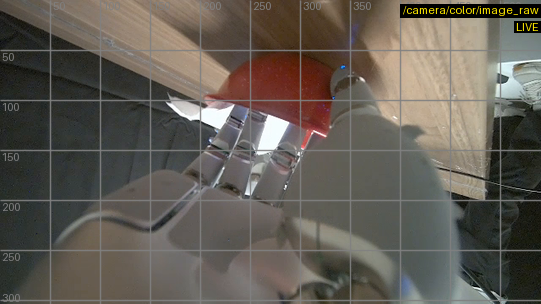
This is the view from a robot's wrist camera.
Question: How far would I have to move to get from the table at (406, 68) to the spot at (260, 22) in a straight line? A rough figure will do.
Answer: The estimated distance from the spot at (260, 22) to the table at (406, 68) is 10 cm.

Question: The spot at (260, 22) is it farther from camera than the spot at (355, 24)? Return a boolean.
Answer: true

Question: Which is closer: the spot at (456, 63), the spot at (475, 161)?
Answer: Between the spot at (456, 63) and the spot at (475, 161), the one that comes first in depth is the spot at (456, 63).

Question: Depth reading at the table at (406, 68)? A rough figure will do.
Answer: The table at (406, 68) appears at a camera distance of 12 cm.

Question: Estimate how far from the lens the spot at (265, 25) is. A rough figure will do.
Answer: The depth at the spot at (265, 25) is 13 cm.

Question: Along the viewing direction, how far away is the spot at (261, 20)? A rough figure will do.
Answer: Measured from the camera, the spot at (261, 20) is 13 cm away.

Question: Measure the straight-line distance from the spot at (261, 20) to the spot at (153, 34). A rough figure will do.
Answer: The Euclidean distance from the spot at (261, 20) to the spot at (153, 34) measures 17 cm.

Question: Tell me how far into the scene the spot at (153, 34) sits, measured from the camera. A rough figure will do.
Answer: The spot at (153, 34) has a depth from the camera of 22 cm.

